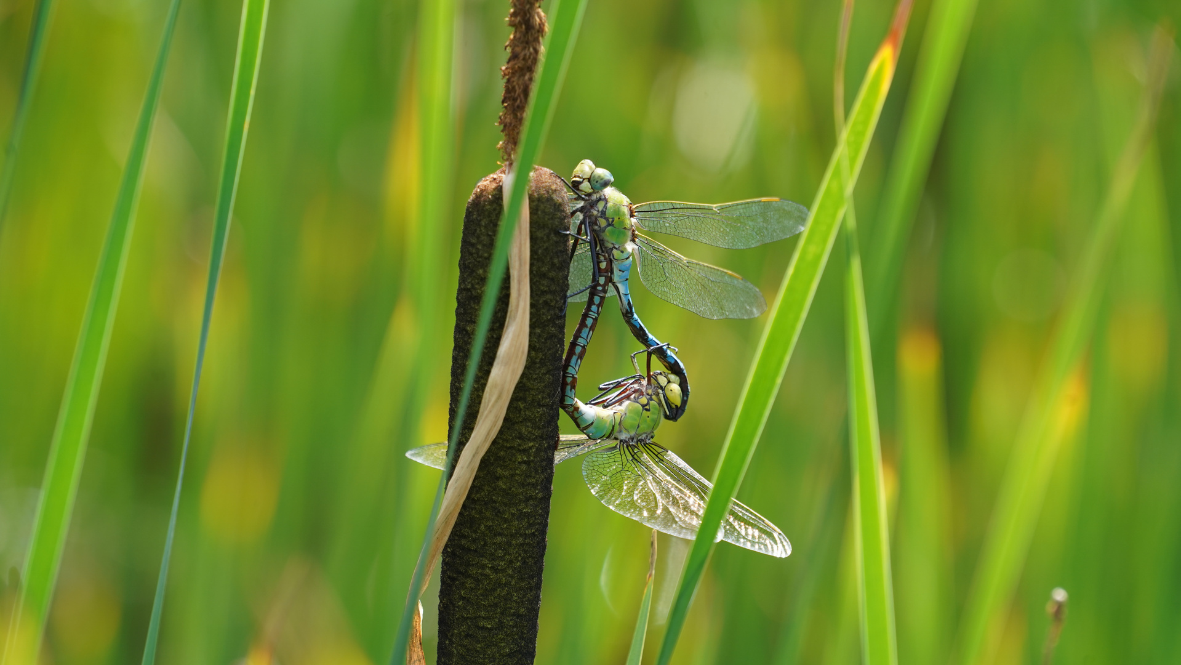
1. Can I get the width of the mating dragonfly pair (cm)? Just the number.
10
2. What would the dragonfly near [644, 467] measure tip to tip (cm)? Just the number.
10
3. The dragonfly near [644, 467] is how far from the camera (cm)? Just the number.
27
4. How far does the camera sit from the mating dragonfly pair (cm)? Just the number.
25
